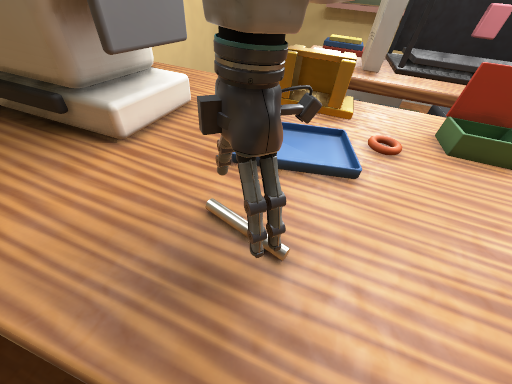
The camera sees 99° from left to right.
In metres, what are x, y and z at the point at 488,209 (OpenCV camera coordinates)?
(0.431, 0.032, 0.403)

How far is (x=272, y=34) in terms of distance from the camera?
0.153m

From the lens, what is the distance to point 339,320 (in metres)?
0.239

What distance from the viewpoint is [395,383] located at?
203 millimetres

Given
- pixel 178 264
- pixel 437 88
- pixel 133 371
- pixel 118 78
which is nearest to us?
pixel 133 371

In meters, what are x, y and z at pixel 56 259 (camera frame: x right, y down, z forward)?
(-0.242, 0.082, 0.264)

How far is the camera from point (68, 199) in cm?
33.6

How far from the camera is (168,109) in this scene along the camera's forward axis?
1.871 ft

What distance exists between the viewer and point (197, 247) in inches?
11.51

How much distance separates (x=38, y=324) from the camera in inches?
8.42

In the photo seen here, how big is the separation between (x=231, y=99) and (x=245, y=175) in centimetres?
6.6

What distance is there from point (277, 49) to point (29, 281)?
13.68 inches

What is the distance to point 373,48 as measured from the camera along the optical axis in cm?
104.9

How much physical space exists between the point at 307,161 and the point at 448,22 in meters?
1.692

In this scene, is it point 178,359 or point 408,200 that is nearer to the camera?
point 178,359

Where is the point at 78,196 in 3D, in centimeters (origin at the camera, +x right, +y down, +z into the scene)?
(-27.9, 0.7, 34.2)

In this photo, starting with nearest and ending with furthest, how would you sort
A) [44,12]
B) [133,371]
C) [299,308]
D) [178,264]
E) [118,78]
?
[133,371]
[299,308]
[178,264]
[44,12]
[118,78]

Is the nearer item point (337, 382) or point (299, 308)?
point (337, 382)

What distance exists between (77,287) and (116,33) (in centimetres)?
39.5

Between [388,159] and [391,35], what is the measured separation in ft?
2.852

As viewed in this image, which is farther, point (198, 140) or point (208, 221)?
point (198, 140)

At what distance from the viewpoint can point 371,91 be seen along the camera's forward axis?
1.050 metres

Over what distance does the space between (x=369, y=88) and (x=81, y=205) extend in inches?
47.16
